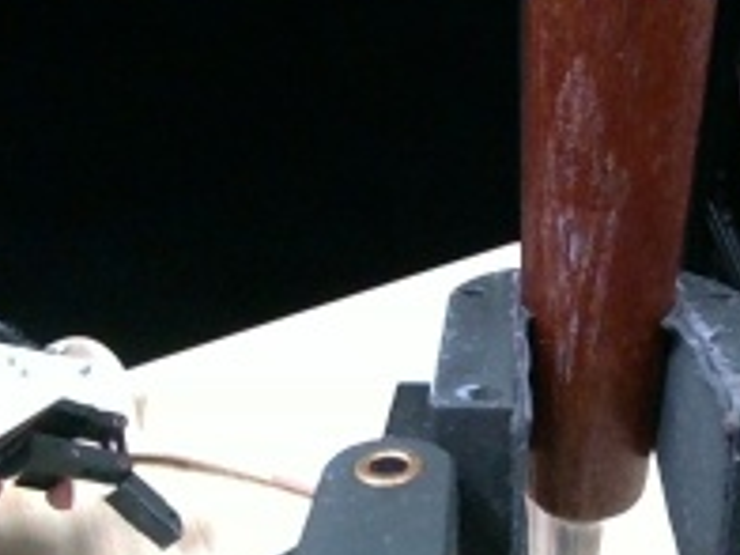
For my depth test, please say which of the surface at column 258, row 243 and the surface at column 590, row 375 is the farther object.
the surface at column 258, row 243

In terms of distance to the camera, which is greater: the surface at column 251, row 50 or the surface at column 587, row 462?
the surface at column 251, row 50

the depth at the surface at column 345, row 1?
around 1.18 m

